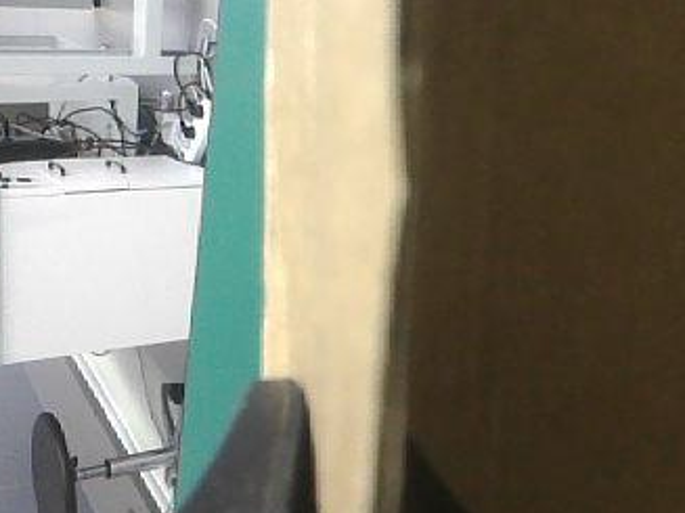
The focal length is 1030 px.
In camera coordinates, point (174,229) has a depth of 2.5 metres.
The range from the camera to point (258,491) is 0.1 metres.
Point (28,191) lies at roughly 2.4 metres from the camera.
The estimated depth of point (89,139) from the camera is 2.8 metres.
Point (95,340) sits 2.5 metres from the camera.
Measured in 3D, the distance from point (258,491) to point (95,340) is 2.5 metres.
